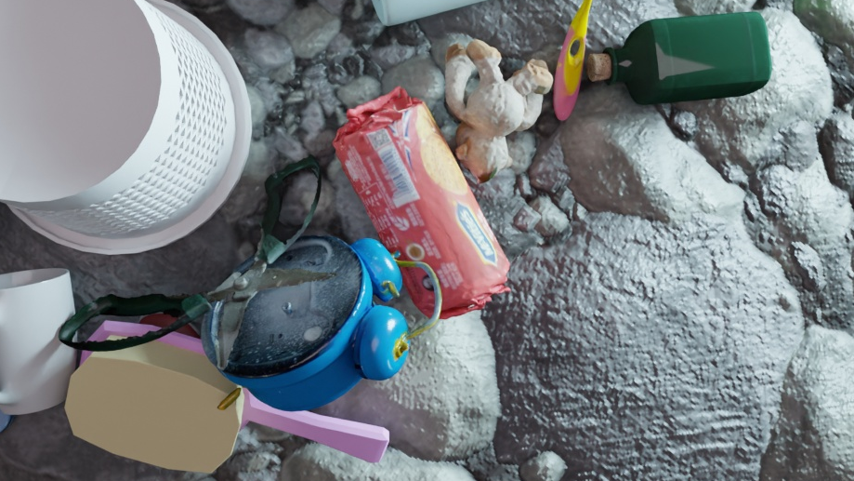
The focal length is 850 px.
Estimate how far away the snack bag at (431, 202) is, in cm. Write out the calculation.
Opposite edges: (368, 101), (478, 309)
Physical size across the view: about 17.4 cm
Apparent size = sqrt((478 - 368)^2 + (309 - 101)^2) = 235 px
Distance from the camera = focal length * physical size / apparent size = 850 * 17.4 / 235 = 62.9 cm
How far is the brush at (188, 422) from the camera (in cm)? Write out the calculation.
Opposite edges: (73, 373), (381, 458)
Physical size across the view: about 22.8 cm
Apparent size = sqrt((381 - 73)^2 + (458 - 373)^2) = 320 px
Distance from the camera = focal length * physical size / apparent size = 850 * 22.8 / 320 = 60.6 cm
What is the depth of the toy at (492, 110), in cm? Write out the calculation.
Opposite edges: (480, 39), (480, 183)
Physical size across the view: about 10.9 cm
Apparent size = 183 - 39 = 144 px
Distance from the camera = focal length * physical size / apparent size = 850 * 10.9 / 144 = 64.3 cm
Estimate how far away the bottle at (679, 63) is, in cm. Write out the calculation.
Opposite edges: (586, 69), (771, 53)
Physical size across the view: about 14.4 cm
Apparent size = sqrt((771 - 586)^2 + (69 - 53)^2) = 186 px
Distance from the camera = focal length * physical size / apparent size = 850 * 14.4 / 186 = 65.8 cm
